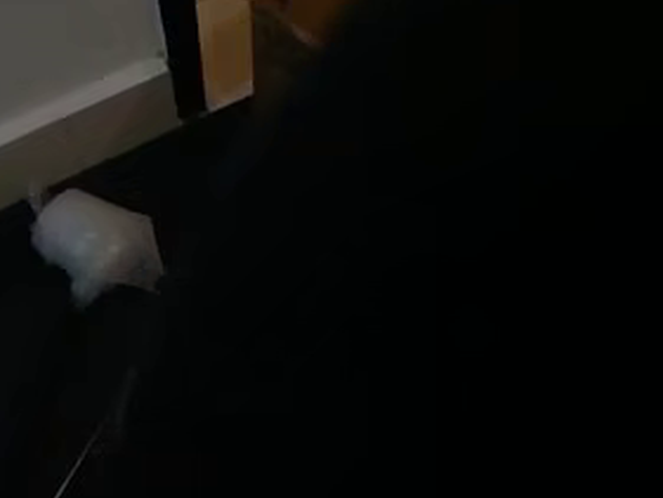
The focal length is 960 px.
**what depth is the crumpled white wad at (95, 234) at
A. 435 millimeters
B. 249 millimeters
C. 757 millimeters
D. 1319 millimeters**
C

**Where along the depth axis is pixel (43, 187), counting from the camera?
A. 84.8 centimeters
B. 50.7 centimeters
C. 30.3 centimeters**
A

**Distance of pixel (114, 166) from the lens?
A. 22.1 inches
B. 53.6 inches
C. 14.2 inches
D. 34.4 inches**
D

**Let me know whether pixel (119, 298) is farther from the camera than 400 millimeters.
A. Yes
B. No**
A

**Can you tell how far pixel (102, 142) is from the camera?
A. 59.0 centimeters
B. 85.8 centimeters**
B

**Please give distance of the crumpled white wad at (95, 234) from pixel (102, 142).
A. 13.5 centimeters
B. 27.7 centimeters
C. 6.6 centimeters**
A

